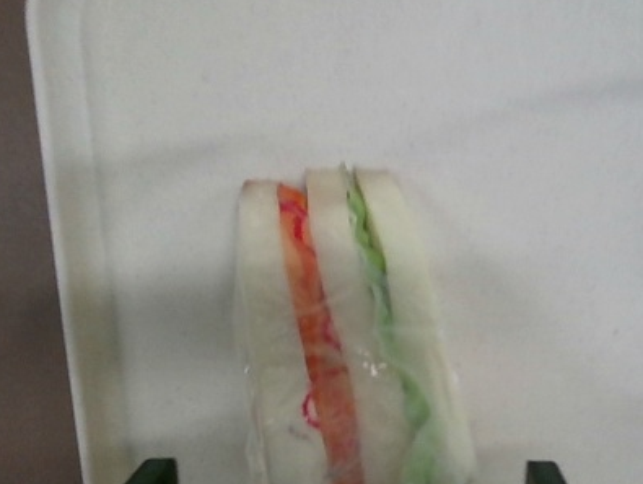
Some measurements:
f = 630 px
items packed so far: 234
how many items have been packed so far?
234 items have been packed so far.
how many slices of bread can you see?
three slices
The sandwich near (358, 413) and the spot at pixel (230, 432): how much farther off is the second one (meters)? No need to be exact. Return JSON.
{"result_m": 0.06}
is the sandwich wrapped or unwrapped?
it's wrapped in clear plastic.
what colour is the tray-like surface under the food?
white
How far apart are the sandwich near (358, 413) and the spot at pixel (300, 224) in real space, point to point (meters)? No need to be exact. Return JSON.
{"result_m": 0.06}
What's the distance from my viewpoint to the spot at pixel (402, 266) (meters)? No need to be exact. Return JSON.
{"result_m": 0.17}
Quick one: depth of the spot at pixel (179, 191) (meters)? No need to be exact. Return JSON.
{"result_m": 0.21}
